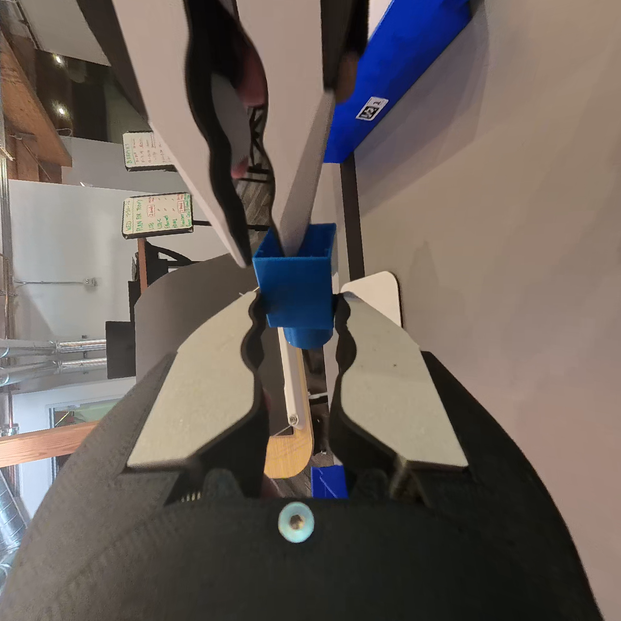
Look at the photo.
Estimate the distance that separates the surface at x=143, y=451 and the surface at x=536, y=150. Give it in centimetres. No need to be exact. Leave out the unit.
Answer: 37
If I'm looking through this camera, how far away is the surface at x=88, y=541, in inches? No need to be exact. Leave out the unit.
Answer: 2
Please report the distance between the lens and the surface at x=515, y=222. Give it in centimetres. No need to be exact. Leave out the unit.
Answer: 30
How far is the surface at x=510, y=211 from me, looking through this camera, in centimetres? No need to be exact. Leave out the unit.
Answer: 30
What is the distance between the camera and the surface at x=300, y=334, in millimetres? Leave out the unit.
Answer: 143
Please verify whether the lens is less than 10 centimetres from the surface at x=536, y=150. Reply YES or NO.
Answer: NO
